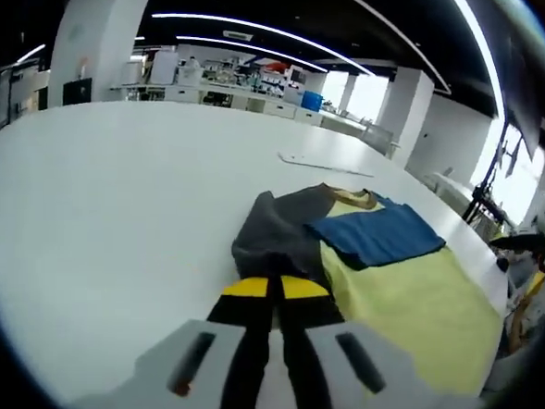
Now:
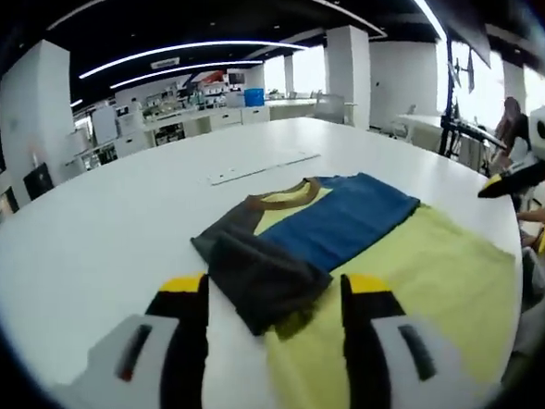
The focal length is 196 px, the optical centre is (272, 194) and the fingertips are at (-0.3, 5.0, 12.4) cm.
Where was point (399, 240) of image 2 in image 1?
[422, 265]
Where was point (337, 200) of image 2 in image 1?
[388, 216]
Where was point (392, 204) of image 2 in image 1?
[426, 237]
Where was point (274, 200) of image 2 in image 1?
[343, 195]
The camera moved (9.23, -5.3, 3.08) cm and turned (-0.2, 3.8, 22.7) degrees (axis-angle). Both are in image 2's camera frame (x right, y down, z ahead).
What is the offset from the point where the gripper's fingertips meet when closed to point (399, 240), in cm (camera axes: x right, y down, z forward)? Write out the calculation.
Same point in image 1: (422, 265)
Lens distortion: too large to triangulate
Depth by eye ≈ 21.7 cm
Right of the camera ≈ 16.9 cm
Down from the camera ≈ 6.0 cm
Offset = (right, down, depth) - fingertips = (16.9, 6.0, 21.7) - (-0.3, 5.0, 12.4) = (17.2, 1.0, 9.3) cm
Between the fingers? no
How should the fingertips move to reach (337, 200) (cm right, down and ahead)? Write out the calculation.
Same point in image 1: (388, 216)
Lens distortion: too large to triangulate
Depth by eye ≈ 30.5 cm
Right of the camera ≈ 10.4 cm
Down from the camera ≈ 0.9 cm
Offset = (right, down, depth) - fingertips = (10.4, 0.9, 30.5) - (-0.3, 5.0, 12.4) = (10.7, -4.1, 18.1) cm
Between the fingers? no
